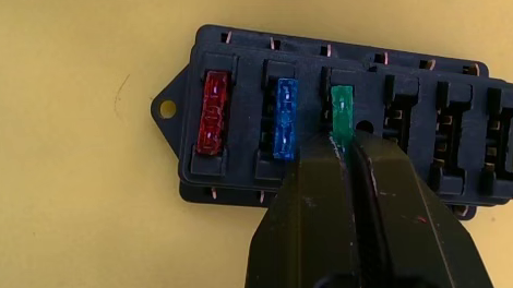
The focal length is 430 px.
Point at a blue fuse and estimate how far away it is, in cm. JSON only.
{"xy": [286, 93], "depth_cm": 10.6}
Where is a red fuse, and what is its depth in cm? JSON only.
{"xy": [215, 88], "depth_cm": 10.5}
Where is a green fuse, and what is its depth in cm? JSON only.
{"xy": [342, 94], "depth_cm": 10.5}
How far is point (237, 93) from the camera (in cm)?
10.8
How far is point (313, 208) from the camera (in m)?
0.068
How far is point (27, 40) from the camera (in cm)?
12.1
